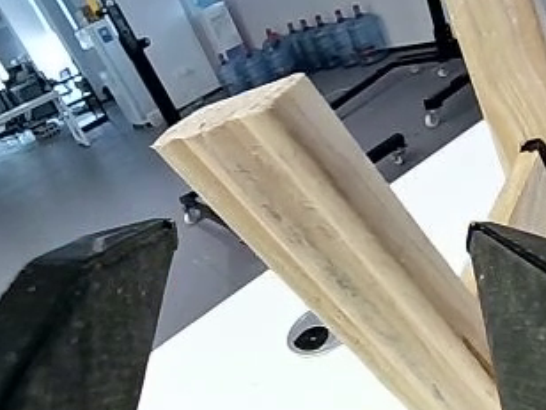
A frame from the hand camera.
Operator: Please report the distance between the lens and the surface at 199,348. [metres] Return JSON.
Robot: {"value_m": 0.486}
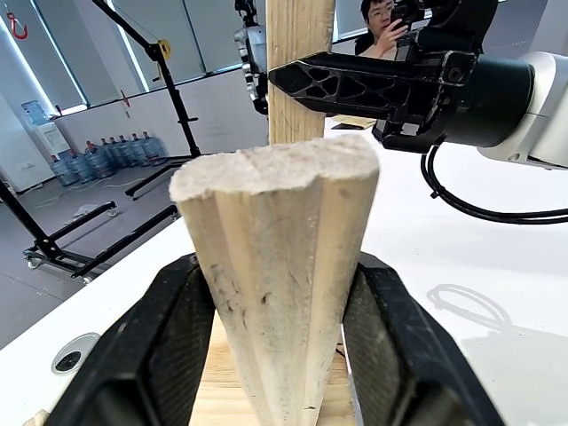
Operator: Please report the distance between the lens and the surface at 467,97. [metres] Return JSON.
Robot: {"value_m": 0.142}
